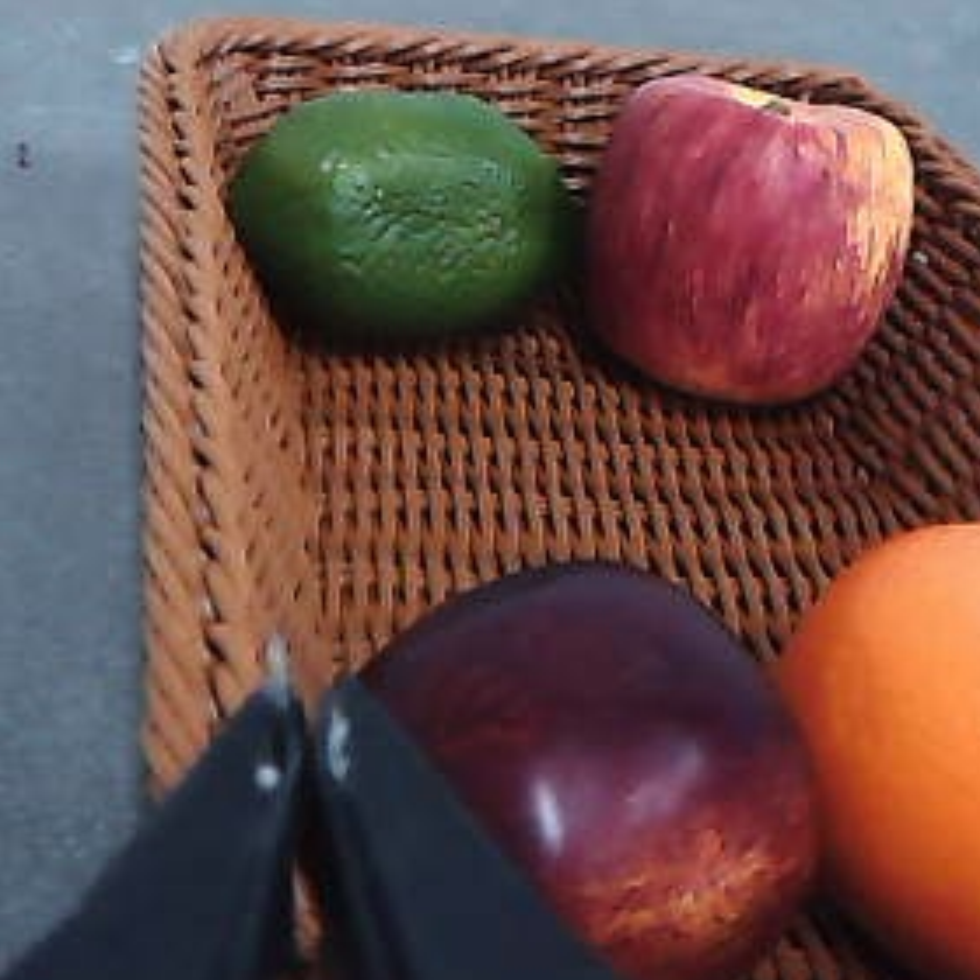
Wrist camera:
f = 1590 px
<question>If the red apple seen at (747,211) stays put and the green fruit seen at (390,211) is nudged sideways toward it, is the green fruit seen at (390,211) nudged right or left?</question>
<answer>right</answer>
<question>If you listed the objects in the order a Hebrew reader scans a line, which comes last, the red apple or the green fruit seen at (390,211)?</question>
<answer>the green fruit</answer>
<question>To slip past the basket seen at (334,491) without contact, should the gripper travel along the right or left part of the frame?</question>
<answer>right</answer>
